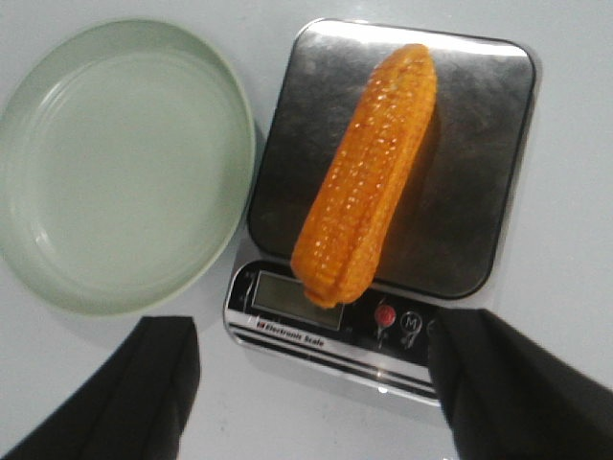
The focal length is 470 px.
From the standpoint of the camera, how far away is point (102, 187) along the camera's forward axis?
0.334 meters

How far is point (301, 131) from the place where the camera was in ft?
0.904

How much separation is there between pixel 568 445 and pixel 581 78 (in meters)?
0.273

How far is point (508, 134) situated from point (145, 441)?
234mm

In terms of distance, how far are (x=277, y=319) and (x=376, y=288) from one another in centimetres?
6.1

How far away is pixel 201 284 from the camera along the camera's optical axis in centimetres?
31.5

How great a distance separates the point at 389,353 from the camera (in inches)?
10.32

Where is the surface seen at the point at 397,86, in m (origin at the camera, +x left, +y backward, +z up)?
(-0.046, -0.230, 0.064)

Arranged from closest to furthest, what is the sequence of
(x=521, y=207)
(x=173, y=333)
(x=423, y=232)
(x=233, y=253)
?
(x=173, y=333), (x=423, y=232), (x=521, y=207), (x=233, y=253)

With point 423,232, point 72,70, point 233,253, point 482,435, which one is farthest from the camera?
point 72,70

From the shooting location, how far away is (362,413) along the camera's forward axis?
0.932 feet

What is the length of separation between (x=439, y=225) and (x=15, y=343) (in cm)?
30.4

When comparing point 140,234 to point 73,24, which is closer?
point 140,234

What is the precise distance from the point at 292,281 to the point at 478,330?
18.3 cm

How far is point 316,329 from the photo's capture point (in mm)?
273

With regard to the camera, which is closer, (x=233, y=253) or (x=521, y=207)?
(x=521, y=207)

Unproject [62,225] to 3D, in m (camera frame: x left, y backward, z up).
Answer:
(0.170, -0.335, -0.005)

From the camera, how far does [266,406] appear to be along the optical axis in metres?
0.296

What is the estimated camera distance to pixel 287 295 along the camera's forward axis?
0.279 meters

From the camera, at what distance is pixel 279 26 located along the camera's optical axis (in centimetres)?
32.7

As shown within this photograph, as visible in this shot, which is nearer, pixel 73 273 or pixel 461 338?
pixel 461 338

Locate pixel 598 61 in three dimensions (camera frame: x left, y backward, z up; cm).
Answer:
(-17.4, -28.1, 9.3)

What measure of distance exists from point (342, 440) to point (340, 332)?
69mm
